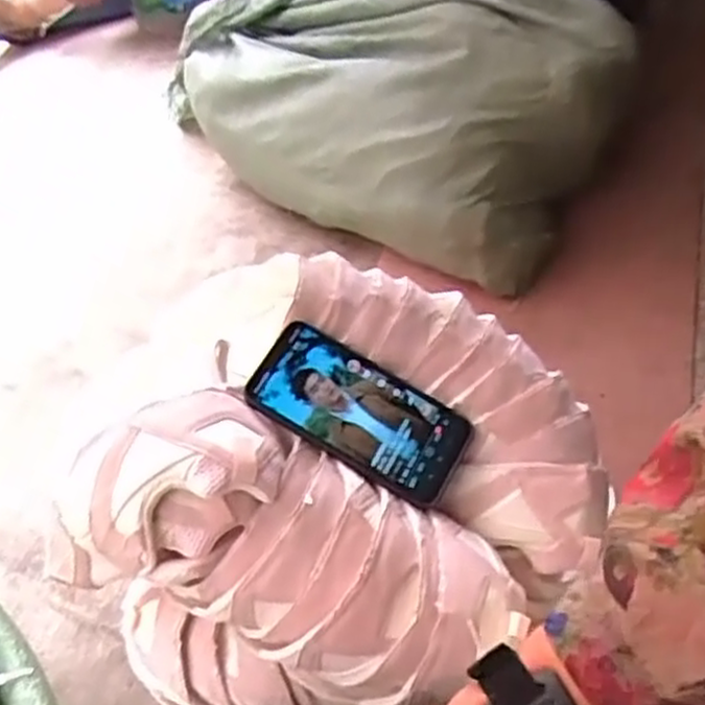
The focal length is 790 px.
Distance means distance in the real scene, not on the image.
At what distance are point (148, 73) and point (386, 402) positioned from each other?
1548 millimetres

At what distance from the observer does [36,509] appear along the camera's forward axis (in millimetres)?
1068

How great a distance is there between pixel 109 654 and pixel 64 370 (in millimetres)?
445

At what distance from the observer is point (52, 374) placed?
3.922 ft

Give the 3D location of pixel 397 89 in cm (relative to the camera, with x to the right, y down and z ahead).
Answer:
(6.7, -38.5, 114.8)

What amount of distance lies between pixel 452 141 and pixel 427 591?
2.449 feet

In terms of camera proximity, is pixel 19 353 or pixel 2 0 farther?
pixel 2 0

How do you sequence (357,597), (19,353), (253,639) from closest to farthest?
(357,597) → (253,639) → (19,353)

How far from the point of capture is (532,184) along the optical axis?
46.55 inches

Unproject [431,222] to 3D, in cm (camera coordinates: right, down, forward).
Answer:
(11.7, -19.0, 115.0)

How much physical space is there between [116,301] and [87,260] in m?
0.12

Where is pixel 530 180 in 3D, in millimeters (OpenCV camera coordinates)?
(269, -260, 1173)

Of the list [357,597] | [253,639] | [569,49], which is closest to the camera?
[357,597]

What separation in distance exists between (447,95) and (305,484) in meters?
0.72

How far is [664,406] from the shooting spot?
3.675ft

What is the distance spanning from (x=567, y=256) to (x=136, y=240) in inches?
28.47

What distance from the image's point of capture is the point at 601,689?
1.015 feet

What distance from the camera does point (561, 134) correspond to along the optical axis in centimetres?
117.8

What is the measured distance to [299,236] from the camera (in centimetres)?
138.6

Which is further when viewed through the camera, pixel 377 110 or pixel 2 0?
pixel 2 0

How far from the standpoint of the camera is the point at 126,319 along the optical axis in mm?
1261

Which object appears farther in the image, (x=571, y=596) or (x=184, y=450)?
(x=184, y=450)

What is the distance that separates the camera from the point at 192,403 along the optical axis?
559 millimetres
